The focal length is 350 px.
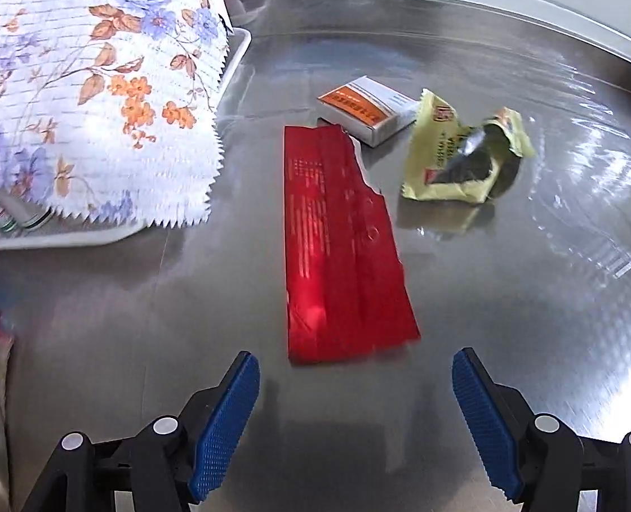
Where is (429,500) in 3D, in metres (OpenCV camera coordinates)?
(0.043, 0.098, 0.107)

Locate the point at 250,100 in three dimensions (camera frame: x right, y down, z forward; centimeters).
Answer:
(-5.3, -12.0, 24.6)

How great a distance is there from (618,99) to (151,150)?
50.8 cm

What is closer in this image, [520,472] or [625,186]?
[520,472]

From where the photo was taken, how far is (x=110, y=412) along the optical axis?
0.13 metres

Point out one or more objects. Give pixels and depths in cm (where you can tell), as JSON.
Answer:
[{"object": "flat red wrapper", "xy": [344, 246], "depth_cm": 15.6}, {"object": "floral cloth", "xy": [54, 66]}, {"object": "steel counter", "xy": [583, 291], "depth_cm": 15.1}, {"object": "crumpled yellow wrapper", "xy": [462, 151], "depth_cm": 15.8}]

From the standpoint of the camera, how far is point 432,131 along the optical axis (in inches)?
6.86

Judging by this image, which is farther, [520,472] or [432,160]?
[432,160]

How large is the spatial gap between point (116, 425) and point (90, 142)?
13.5 cm

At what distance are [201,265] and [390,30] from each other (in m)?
0.32

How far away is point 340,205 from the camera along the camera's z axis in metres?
0.17

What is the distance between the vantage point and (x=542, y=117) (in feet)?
0.78

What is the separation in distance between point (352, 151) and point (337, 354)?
11.2cm

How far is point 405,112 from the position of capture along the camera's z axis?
20.2 cm

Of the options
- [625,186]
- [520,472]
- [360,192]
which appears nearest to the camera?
[520,472]

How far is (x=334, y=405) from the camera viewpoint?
132mm

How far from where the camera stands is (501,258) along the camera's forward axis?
164 mm

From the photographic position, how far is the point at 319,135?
20.4 centimetres
